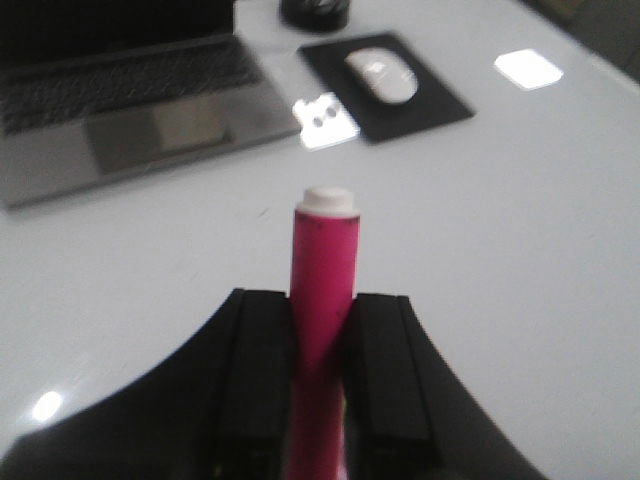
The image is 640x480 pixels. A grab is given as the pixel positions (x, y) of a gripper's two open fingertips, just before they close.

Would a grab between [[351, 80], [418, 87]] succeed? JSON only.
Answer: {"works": true}

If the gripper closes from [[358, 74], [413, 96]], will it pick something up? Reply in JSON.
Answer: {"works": false, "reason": "finger_hits_object"}

